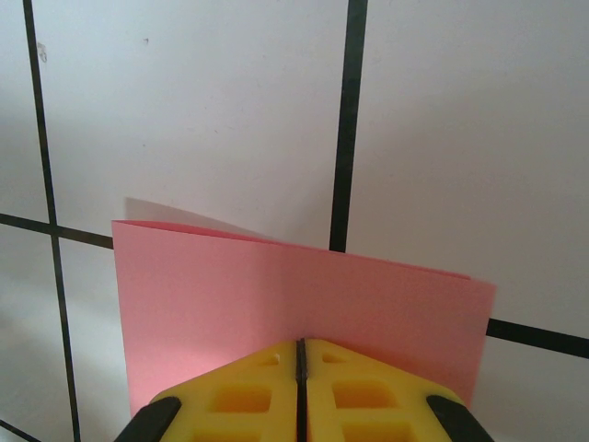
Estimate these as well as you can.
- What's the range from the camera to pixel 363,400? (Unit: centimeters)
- Around 7.2 centimeters.
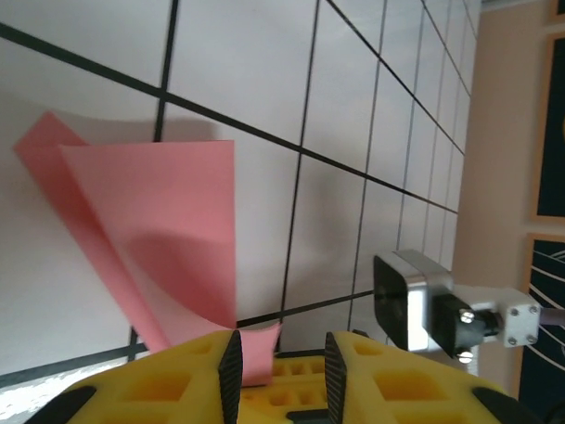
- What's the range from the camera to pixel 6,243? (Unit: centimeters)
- Around 10.5 centimeters.
